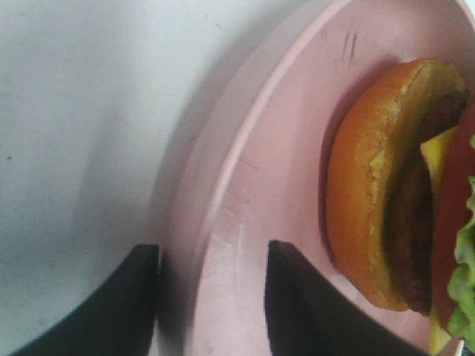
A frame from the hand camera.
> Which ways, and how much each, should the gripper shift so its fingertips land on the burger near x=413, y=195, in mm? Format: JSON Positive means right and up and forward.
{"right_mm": 68, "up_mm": 8, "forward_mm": 33}
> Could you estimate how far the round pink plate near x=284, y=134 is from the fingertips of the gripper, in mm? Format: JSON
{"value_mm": 60}
